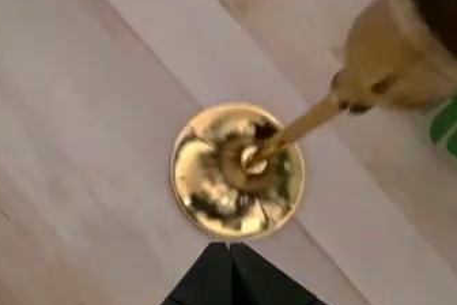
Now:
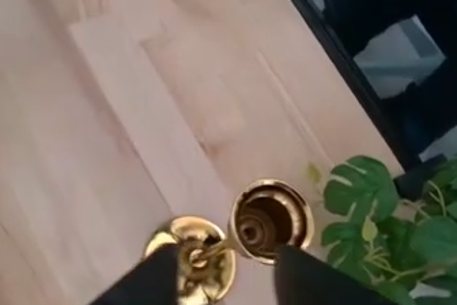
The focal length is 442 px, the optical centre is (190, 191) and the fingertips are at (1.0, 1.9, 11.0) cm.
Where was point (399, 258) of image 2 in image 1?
out of view
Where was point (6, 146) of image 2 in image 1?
out of view
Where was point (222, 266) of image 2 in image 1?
[287, 169]
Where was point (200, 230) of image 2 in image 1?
[241, 122]
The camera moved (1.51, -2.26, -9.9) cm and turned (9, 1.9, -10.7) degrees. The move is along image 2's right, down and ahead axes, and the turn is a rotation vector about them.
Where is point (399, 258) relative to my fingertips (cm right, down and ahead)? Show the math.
Match in image 1: out of view, so can't triangulate
Estimated depth: about 28.6 cm
Right of the camera = (x - centre x) * depth / focal length = (399 - 190) * 28.6 / 442 = 13.5 cm
Down from the camera = (y - centre y) * depth / focal length = (258 - 191) * 28.6 / 442 = 4.3 cm
From the fingertips = (right, down, depth) - fingertips = (13.5, 4.3, 28.6) - (1.0, 1.9, 11.0) = (12.5, 2.4, 17.6) cm
Between the fingers? no
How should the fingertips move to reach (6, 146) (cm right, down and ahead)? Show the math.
Match in image 1: out of view, so can't triangulate
Estimated depth: about 31.3 cm
Right of the camera = (x - centre x) * depth / focal length = (6 - 190) * 31.3 / 442 = -13.0 cm
Down from the camera = (y - centre y) * depth / focal length = (146 - 191) * 31.3 / 442 = -3.2 cm
From the fingertips = (right, down, depth) - fingertips = (-13.0, -3.2, 31.3) - (1.0, 1.9, 11.0) = (-14.0, -5.1, 20.3) cm
Between the fingers? no
